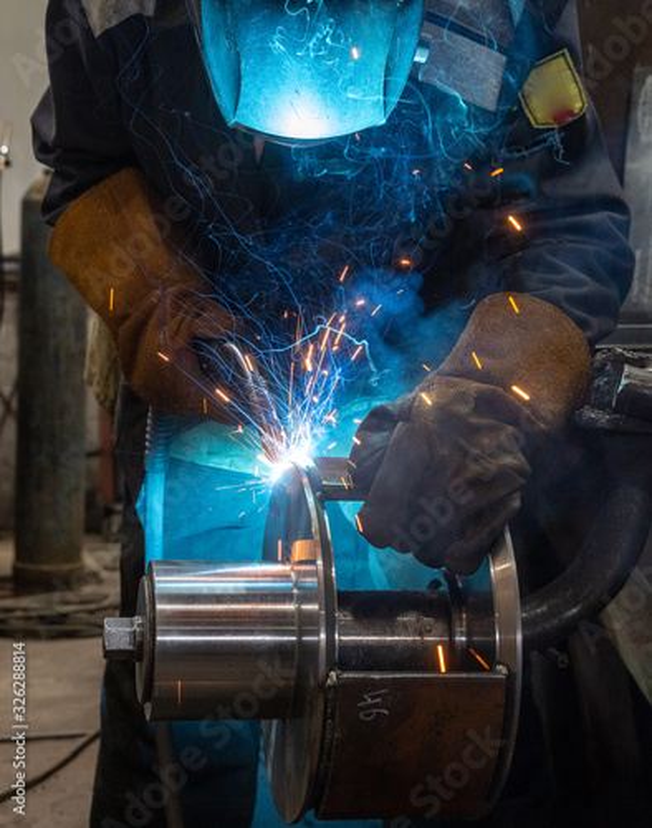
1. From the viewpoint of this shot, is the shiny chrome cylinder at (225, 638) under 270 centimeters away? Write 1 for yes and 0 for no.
1
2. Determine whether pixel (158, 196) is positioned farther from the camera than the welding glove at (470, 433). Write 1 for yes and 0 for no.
1
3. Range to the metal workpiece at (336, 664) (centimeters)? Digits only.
113
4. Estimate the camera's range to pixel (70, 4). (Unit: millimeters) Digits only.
1487
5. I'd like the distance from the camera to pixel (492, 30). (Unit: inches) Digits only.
53
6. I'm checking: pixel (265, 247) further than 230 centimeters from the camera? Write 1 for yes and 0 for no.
0
